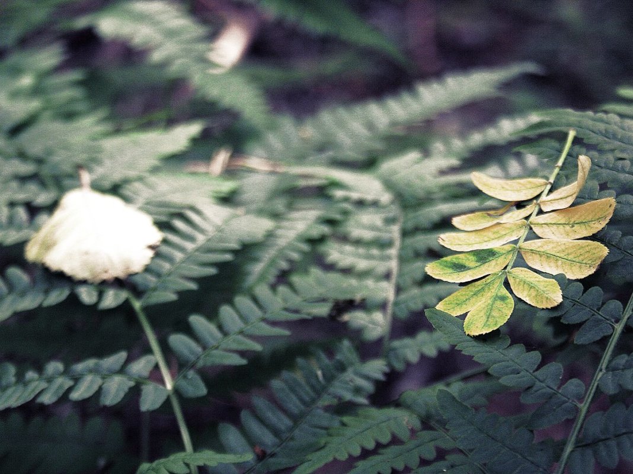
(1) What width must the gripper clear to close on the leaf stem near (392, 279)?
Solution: 0.3 cm
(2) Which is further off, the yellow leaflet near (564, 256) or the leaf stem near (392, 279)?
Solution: The leaf stem
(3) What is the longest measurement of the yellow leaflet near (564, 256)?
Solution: 3.1 cm
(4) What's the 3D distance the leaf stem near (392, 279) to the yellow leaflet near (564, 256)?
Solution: 10.0 cm
